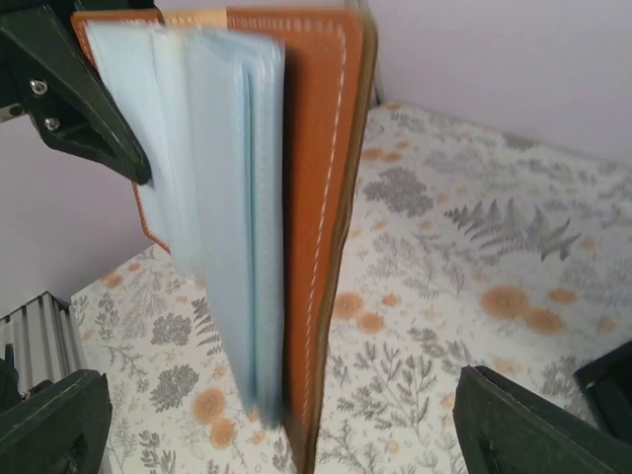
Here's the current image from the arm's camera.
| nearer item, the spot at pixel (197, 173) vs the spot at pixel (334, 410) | spot at pixel (197, 173) |
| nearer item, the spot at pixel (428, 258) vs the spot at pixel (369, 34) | spot at pixel (369, 34) |
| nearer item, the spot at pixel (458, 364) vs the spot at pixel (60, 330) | spot at pixel (458, 364) |
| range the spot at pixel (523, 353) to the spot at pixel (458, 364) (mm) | 61 |
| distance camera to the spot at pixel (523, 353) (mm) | 424 |
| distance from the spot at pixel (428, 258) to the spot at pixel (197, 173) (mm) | 453 |
